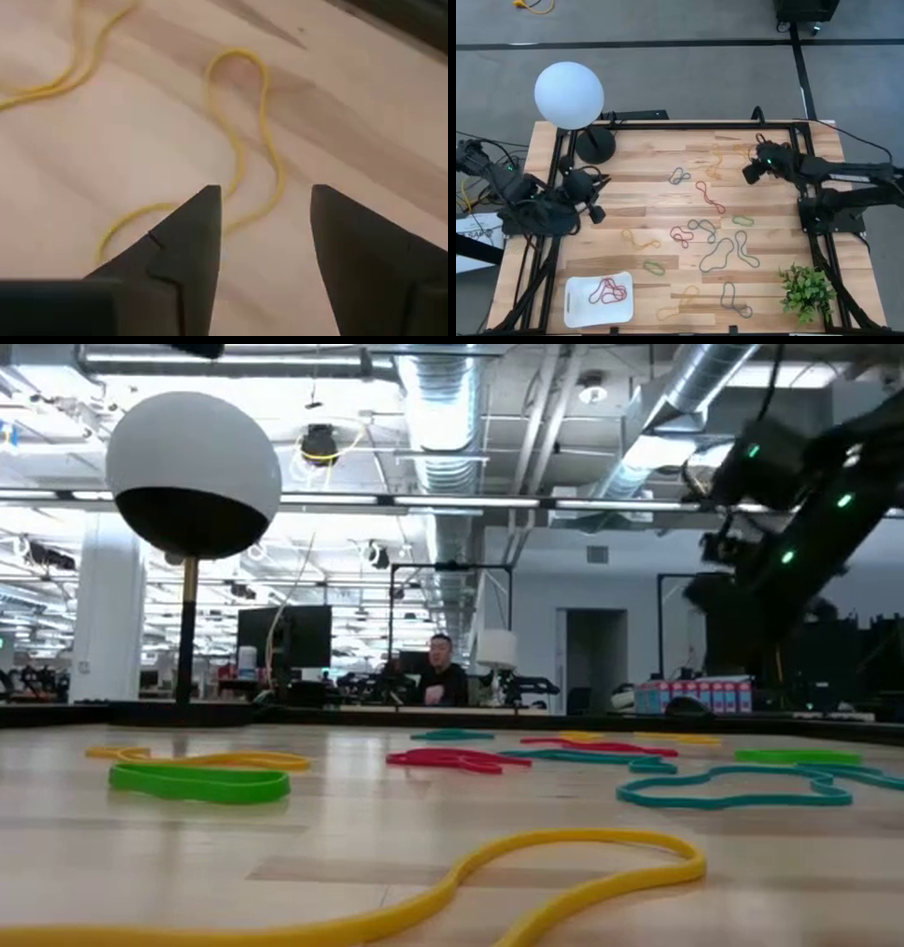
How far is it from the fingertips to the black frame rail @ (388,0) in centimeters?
Around 17.7 cm, I'd say.
